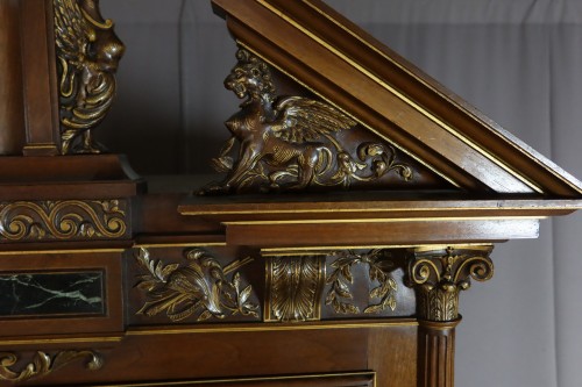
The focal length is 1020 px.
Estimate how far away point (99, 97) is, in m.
1.220
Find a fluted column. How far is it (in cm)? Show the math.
Location: (442, 303)
Opposite edges: (428, 386), (452, 246)
Size in pixels = √((452 - 428)² + (386 - 246)²) = 142 px
Actual size ≈ 18.2 cm
Depth = focal length × actual size / size in pixels = 1020 × 18.2 / 142 = 130.7 cm
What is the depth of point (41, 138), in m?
1.222
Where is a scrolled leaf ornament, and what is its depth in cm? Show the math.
Location: (193, 287)
Opposite edges: (139, 281), (250, 295)
Size in pixels = √((250 - 139)² + (295 - 281)²) = 112 px
Actual size ≈ 14.6 cm
Depth = focal length × actual size / size in pixels = 1020 × 14.6 / 112 = 133.0 cm
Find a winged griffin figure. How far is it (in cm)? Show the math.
Location: (290, 140)
Opposite edges: (232, 116), (409, 179)
Size in pixels = √((409 - 232)² + (179 - 116)²) = 188 px
Actual size ≈ 22.9 cm
Depth = focal length × actual size / size in pixels = 1020 × 22.9 / 188 = 124.2 cm
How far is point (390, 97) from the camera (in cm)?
122.7
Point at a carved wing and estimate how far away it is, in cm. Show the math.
Location: (307, 120)
Opposite edges: (278, 119), (355, 122)
Size in pixels = √((355 - 278)² + (122 - 119)²) = 77 px
Actual size ≈ 9.4 cm
Depth = focal length × actual size / size in pixels = 1020 × 9.4 / 77 = 124.5 cm
